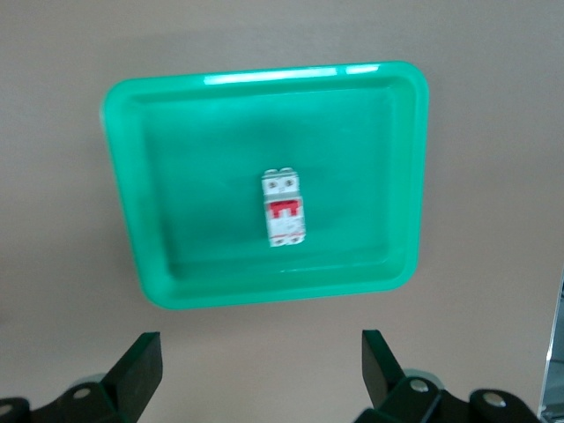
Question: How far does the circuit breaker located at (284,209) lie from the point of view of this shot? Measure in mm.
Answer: 338 mm

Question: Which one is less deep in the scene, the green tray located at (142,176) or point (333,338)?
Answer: the green tray located at (142,176)

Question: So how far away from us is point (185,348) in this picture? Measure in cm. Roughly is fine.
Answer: 47 cm

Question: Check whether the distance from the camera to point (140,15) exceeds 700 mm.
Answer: nope

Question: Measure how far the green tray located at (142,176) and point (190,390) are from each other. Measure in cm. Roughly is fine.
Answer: 32 cm

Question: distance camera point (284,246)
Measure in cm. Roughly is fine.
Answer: 43 cm

